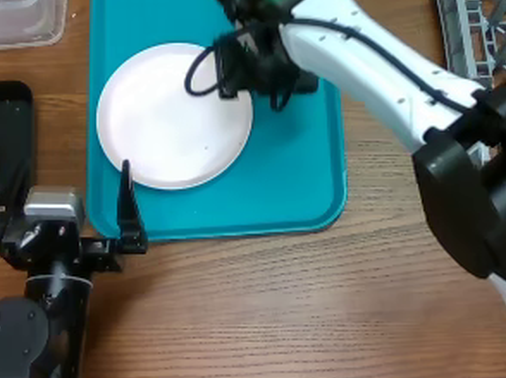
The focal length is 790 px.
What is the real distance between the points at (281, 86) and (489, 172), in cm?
30.5
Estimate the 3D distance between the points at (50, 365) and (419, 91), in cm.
35.2
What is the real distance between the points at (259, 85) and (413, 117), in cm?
30.4
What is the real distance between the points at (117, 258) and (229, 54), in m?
0.243
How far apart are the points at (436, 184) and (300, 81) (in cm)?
33.5
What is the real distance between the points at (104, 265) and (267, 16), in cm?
27.8
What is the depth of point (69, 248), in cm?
68.3
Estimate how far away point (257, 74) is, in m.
0.811
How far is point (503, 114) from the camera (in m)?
0.528
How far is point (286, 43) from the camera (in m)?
0.657
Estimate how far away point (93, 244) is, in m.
0.692
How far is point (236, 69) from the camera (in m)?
0.829
